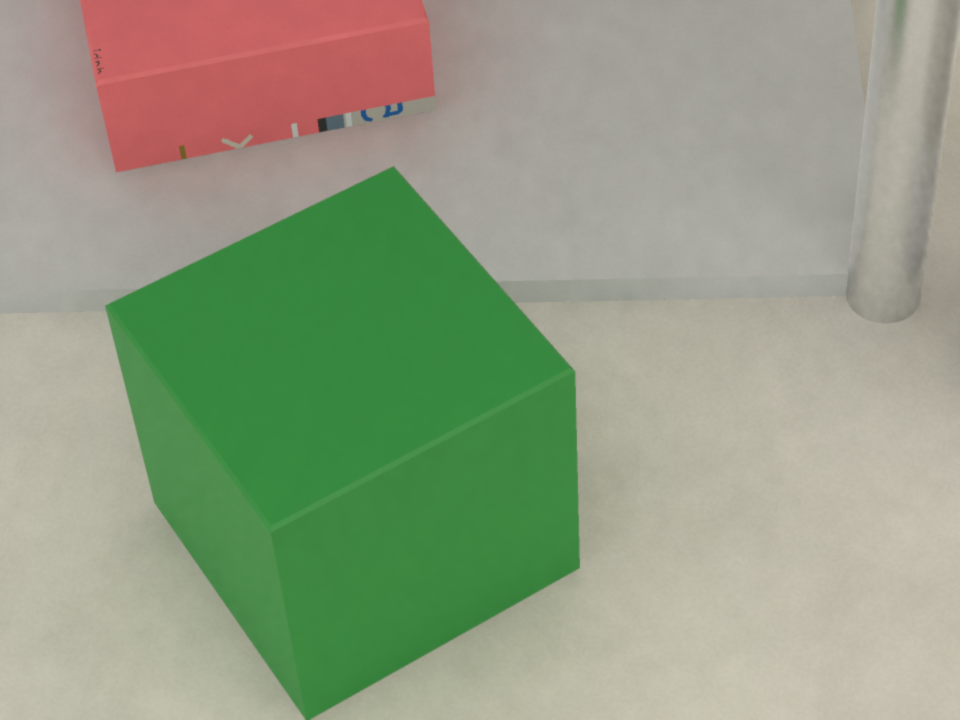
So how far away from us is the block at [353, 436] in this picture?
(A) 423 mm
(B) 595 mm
A
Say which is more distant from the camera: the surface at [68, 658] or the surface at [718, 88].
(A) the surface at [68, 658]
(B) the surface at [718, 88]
B
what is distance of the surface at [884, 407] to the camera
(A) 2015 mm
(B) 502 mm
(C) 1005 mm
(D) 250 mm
B
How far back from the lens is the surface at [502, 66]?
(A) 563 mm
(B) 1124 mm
A
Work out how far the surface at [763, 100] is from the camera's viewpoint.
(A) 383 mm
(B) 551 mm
B
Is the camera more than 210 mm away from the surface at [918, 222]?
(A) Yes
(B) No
A
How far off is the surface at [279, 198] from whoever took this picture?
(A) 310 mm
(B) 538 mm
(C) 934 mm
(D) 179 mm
B
